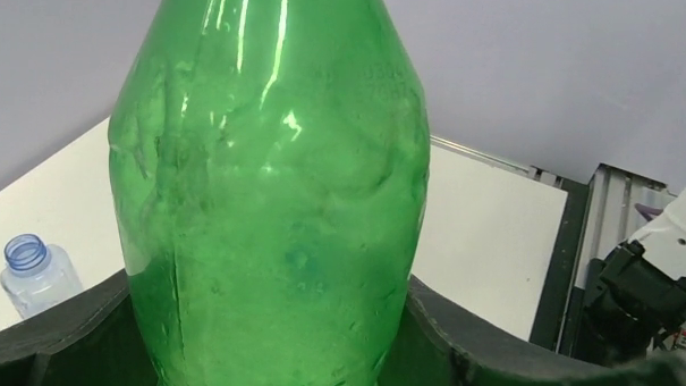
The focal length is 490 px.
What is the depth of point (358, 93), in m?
0.072
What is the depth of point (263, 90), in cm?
6.8
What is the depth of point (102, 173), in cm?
72.2
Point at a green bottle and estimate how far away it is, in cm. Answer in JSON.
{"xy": [269, 131], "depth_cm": 6.9}
